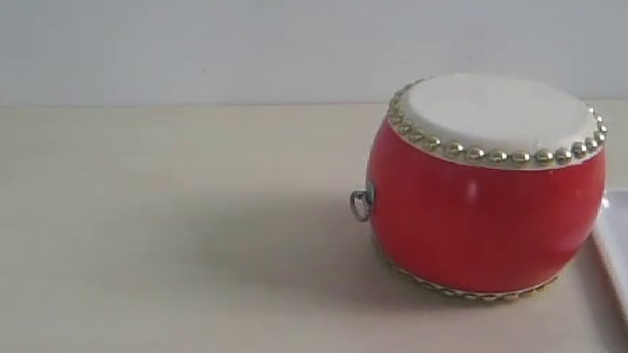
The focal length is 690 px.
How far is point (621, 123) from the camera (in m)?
0.63
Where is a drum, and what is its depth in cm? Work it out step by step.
Pixel: (484, 183)
Edges: (375, 139), (591, 227)
Size in the image = sqrt((591 - 375)^2 + (227 - 139)^2) = 233 px
Physical size ≈ 13.3 cm
Depth = focal length * physical size / size in the image = 690 * 13.3 / 233 = 39.4 cm
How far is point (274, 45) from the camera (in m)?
0.62
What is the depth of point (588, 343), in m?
0.39
